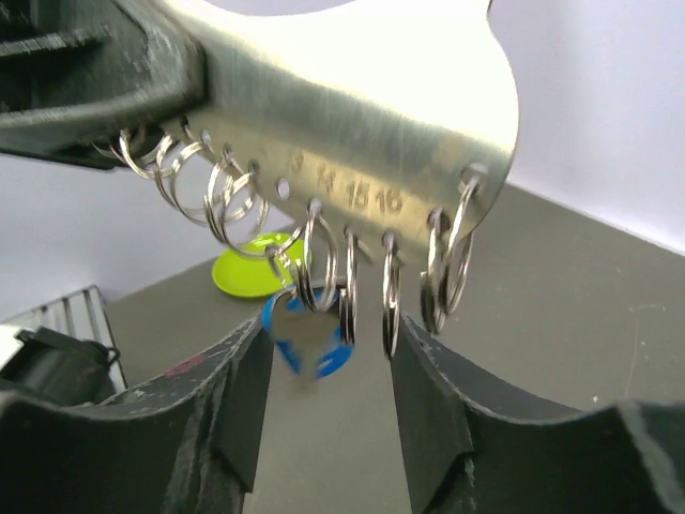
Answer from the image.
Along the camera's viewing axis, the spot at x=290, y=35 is 9 cm out.
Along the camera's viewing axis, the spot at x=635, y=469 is 3 cm out.
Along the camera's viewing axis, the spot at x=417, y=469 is 10 cm out.
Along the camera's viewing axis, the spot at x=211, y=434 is 8 cm out.
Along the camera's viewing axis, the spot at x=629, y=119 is 59 cm out.
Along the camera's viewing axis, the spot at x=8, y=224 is 56 cm out.
